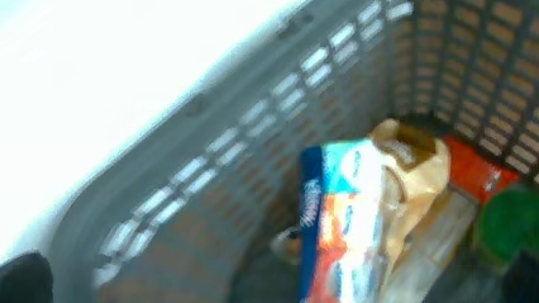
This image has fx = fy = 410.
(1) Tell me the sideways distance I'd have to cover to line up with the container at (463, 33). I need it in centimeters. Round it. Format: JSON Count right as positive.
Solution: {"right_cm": 16}
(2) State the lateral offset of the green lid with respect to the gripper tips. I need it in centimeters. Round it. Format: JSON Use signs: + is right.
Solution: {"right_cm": 22}
